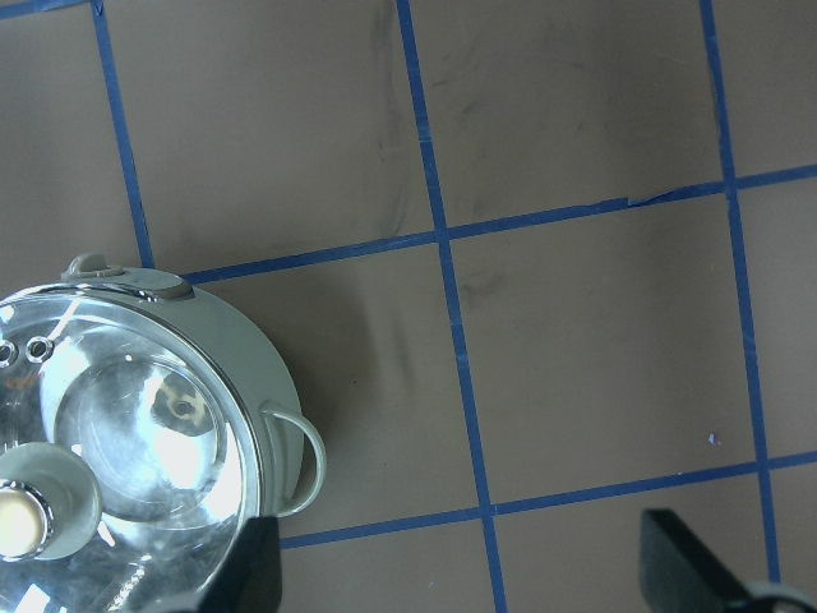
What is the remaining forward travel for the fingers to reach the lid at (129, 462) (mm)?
245 millimetres
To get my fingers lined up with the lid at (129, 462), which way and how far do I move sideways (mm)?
209 millimetres left
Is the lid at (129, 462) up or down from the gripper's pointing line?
down
